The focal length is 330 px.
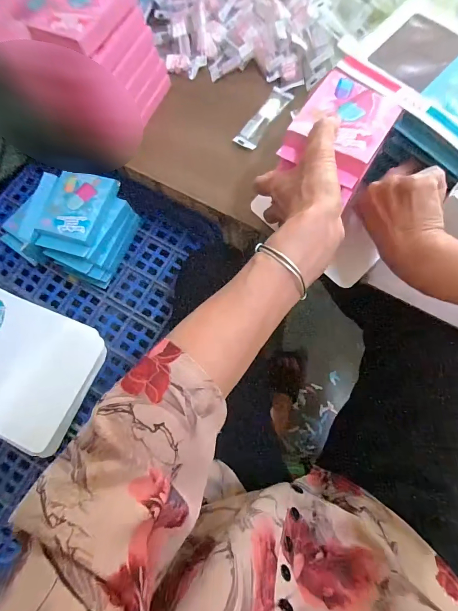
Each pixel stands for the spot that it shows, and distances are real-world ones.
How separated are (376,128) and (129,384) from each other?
311 mm

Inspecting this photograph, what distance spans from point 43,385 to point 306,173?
0.456m

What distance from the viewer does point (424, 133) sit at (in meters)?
0.317

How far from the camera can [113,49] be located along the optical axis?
0.378 m

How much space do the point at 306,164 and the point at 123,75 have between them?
279mm

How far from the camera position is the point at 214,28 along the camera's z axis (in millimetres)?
476

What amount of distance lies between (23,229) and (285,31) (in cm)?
45.4

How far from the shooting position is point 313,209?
0.261 m

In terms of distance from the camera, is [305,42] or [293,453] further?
[293,453]

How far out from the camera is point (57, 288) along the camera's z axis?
1.785 feet

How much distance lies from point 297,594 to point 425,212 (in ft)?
1.128

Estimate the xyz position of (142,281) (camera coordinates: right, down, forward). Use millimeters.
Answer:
(-143, -39, 536)

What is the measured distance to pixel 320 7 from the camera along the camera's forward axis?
44.0cm

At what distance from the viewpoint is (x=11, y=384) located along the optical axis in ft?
1.513

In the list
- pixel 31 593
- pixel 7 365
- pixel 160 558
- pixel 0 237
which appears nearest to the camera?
pixel 31 593

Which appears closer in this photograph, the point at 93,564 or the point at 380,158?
the point at 93,564

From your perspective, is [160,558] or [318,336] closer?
[160,558]

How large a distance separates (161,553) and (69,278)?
437 millimetres

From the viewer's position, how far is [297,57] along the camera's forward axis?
453 mm

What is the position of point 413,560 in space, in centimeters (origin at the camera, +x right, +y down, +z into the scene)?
(20.1, 27.6, 35.4)

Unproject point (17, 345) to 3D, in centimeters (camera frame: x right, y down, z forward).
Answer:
(-30.6, 5.8, 47.4)

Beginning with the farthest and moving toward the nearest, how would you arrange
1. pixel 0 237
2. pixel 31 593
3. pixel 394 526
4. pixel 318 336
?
pixel 318 336, pixel 0 237, pixel 394 526, pixel 31 593

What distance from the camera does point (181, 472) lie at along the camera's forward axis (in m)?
0.237
